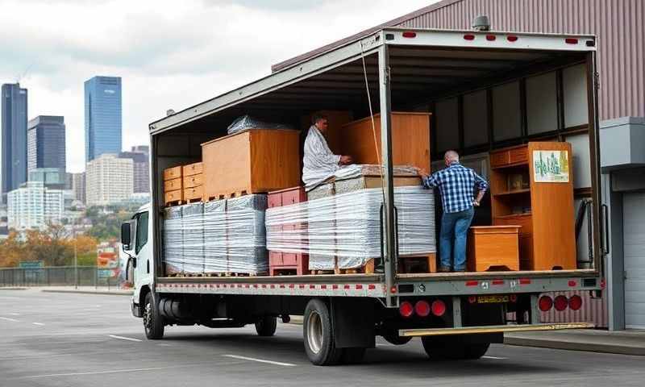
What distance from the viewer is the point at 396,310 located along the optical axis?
14.0 m

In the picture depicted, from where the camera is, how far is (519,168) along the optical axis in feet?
47.9

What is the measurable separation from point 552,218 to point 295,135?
409cm

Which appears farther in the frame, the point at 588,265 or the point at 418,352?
the point at 418,352

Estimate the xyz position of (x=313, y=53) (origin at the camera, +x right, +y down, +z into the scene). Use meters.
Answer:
(-0.26, -3.88, 32.28)

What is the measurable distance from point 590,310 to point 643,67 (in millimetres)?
4437

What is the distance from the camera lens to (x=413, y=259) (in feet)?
44.2

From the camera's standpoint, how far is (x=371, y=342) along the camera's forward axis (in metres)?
14.0

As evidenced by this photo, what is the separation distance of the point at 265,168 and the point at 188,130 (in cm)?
433

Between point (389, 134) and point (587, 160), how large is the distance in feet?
9.41

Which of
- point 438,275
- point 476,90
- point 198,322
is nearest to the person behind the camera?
point 438,275

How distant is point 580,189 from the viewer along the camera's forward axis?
14086mm

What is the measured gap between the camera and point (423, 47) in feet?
42.8

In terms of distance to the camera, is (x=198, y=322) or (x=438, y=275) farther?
(x=198, y=322)

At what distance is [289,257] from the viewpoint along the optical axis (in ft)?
49.6

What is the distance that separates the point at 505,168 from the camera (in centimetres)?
1486

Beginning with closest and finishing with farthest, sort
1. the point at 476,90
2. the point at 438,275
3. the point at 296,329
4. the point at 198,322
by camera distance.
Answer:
the point at 438,275
the point at 476,90
the point at 198,322
the point at 296,329

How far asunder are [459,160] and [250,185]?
2874mm

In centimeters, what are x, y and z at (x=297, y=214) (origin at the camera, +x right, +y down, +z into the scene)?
(-32, 26, 1488)

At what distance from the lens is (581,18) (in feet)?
72.0

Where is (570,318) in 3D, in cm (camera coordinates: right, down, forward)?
(453, 229, 2127)

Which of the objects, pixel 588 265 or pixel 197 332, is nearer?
pixel 588 265

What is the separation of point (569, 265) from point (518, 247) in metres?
0.71
